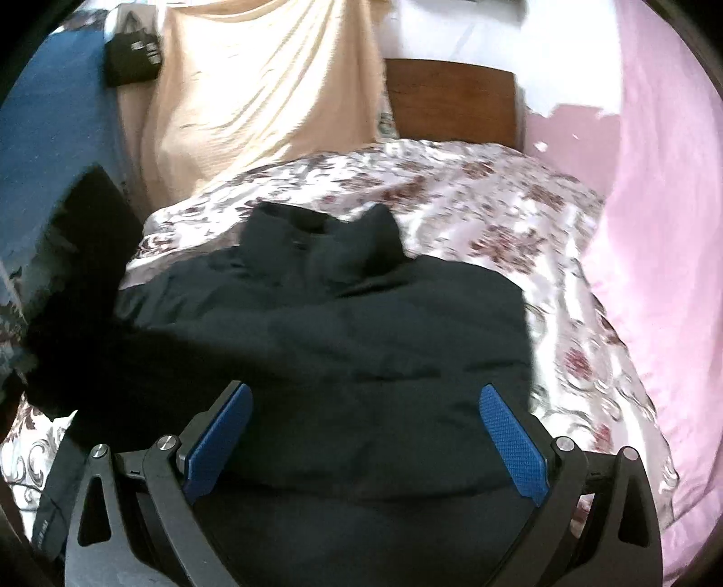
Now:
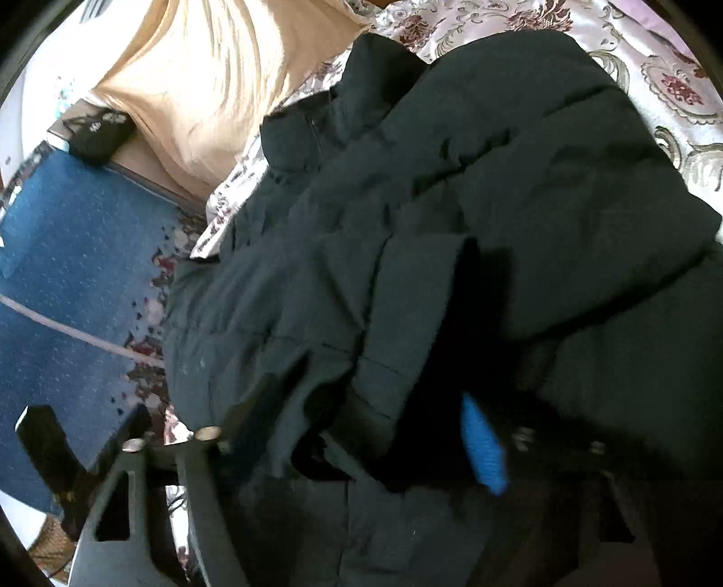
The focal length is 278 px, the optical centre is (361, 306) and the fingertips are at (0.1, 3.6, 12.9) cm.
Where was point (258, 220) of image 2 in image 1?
[200, 288]
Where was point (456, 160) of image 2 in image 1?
[393, 372]
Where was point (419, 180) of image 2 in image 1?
[361, 373]
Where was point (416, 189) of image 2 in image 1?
[356, 378]
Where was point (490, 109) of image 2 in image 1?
[435, 345]
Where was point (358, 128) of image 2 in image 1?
[327, 277]
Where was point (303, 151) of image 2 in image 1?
[273, 261]
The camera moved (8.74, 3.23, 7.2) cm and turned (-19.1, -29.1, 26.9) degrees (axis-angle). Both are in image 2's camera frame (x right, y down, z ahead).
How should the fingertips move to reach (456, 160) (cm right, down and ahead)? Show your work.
Match in image 1: (393, 372)
Lens distortion: too large to triangulate
Depth by eye ~ 15.0 cm
Right of the camera ~ 5.9 cm
Down from the camera ~ -9.2 cm
Offset = (right, down, depth) - fingertips = (5.9, -9.2, 15.0) - (0.1, 3.6, 12.9) = (5.8, -12.8, 2.1) cm
If I closed now, would that point be between the fingertips? no
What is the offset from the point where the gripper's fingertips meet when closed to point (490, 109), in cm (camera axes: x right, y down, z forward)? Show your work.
Match in image 1: (435, 345)
Lens distortion: too large to triangulate
Depth by eye ~ 13.0 cm
Right of the camera ~ 8.3 cm
Down from the camera ~ -12.6 cm
Offset = (right, down, depth) - fingertips = (8.3, -12.6, 13.0) - (0.1, 3.6, 12.9) = (8.2, -16.2, 0.1) cm
If I closed now, would that point be between the fingertips? no
